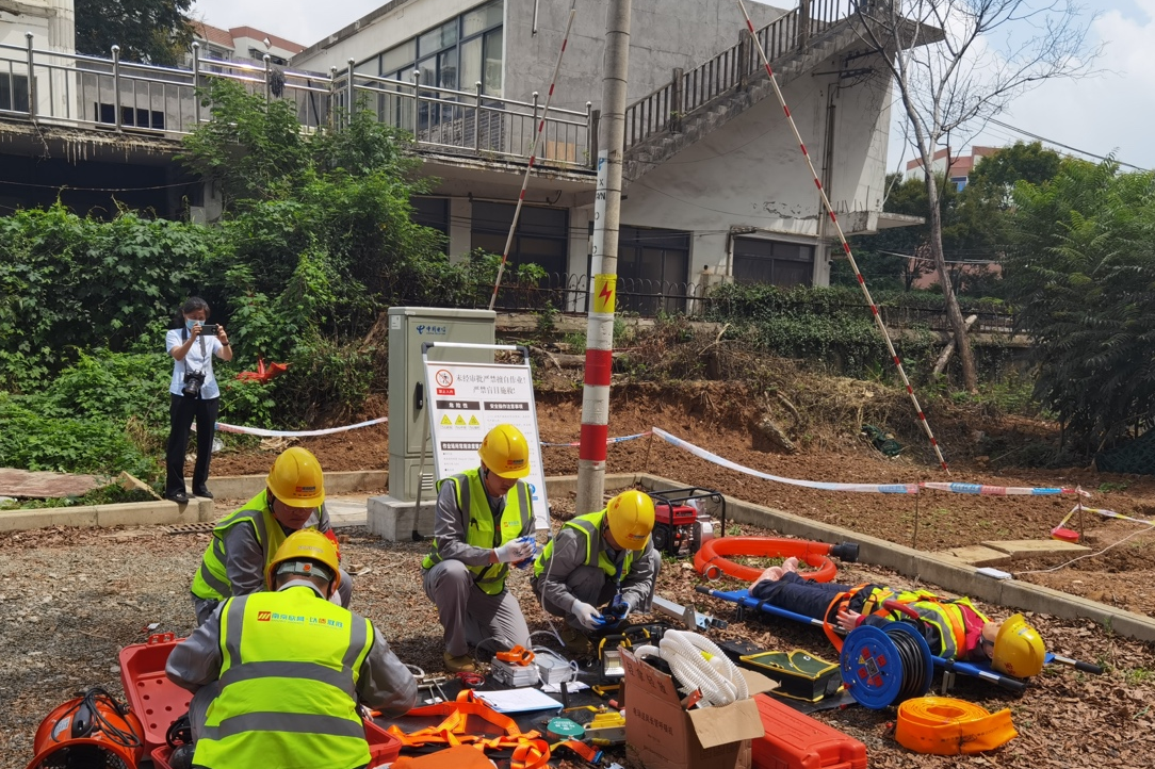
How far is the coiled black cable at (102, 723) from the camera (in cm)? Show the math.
Edge pixels: (71, 722), (138, 722)
True size ≈ 25.1 cm
Apparent size = 138 − 71 = 67 px
Focal length ≈ 990 px
Distance from the camera = focal length × true size / apparent size = 990 × 25.1 / 67 = 370.9 cm
